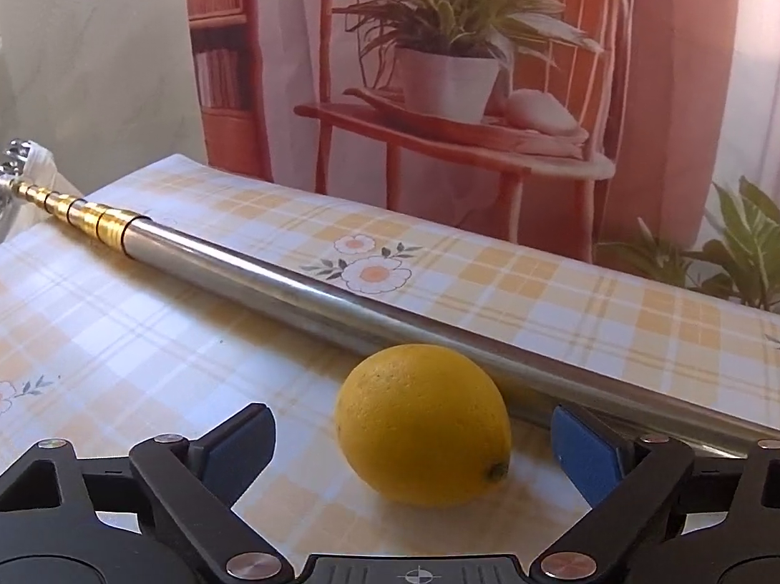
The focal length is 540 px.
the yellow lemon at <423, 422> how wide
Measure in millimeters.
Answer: 57
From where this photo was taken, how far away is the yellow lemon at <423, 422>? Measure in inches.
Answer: 6.3
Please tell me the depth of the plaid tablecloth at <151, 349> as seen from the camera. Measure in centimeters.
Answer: 25.1
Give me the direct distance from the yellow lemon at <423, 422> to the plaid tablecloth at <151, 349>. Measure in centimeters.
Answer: 16.5
